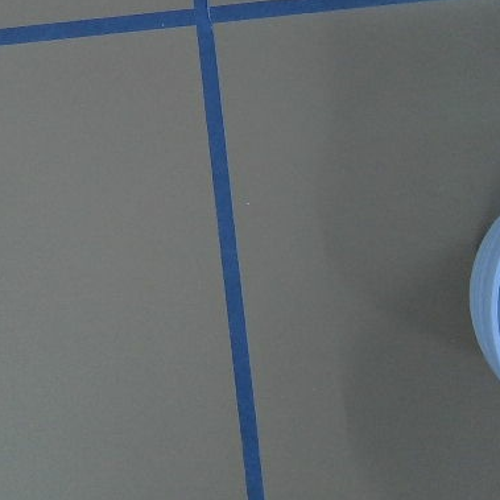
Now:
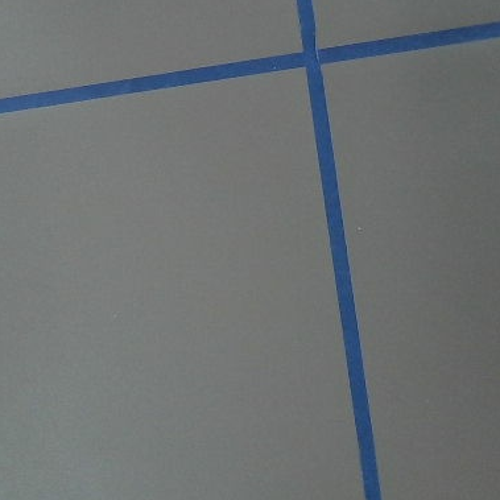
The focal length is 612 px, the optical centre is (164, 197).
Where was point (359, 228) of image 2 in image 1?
[248, 203]
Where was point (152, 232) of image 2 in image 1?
[21, 204]
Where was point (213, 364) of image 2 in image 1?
[86, 352]
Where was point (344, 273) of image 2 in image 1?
[232, 252]
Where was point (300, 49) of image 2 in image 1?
[190, 6]
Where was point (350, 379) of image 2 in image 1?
[235, 366]
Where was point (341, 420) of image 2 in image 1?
[224, 411]
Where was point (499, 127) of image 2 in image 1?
[395, 99]
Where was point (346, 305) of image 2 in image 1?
[232, 286]
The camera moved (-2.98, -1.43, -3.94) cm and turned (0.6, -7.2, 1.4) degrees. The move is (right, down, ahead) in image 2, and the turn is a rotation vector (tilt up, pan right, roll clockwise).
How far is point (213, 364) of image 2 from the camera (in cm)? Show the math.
In image 1: (86, 352)
Lens distortion: small
Corrected for the turn = (86, 352) rotated by (-0.6, 7.2, -1.4) degrees = (167, 359)
Shift in x = 167 - 213 = -46 px
Pixels from centre = 167 - 164 = 3 px
Depth = (focal length · move right - pixels from centre · move ahead) / shift = (612 · (-2.98) - 3 · (-3.94)) / (-46) = (-1823.76 - (-11.82)) / (-46) = -1811.94 / (-46) = 39.4 cm
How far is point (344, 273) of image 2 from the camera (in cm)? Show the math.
In image 1: (232, 252)
Lens distortion: small
Corrected for the turn = (232, 252) rotated by (-0.6, 7.2, -1.4) degrees = (313, 257)
Shift in x = 313 - 344 = -31 px
Pixels from centre = 313 - 164 = 149 px
Depth = (focal length · move right - pixels from centre · move ahead) / shift = (612 · (-2.98) - 149 · (-3.94)) / (-31) = (-1823.76 - (-587.06)) / (-31) = -1236.7 / (-31) = 39.9 cm
